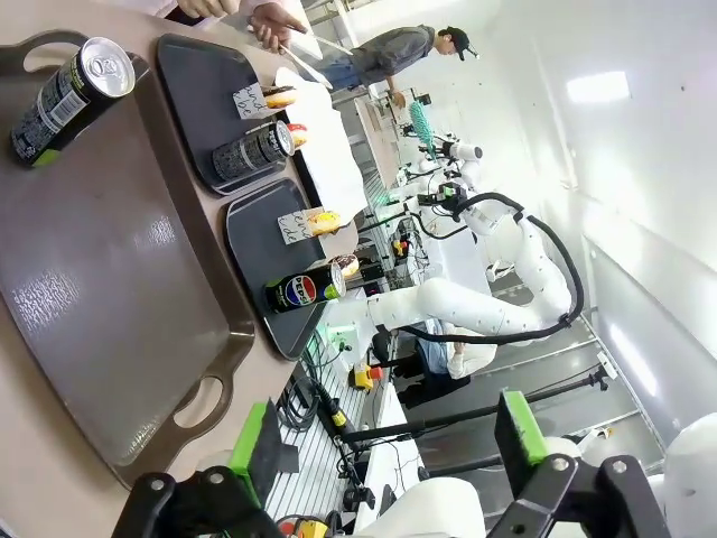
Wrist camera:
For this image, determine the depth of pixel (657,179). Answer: about 231.4 cm
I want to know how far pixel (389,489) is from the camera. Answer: about 115.9 cm
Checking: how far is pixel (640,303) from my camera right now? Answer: about 286.7 cm
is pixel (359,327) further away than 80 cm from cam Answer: yes
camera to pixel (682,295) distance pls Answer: about 226.7 cm
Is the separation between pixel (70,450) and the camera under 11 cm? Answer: no
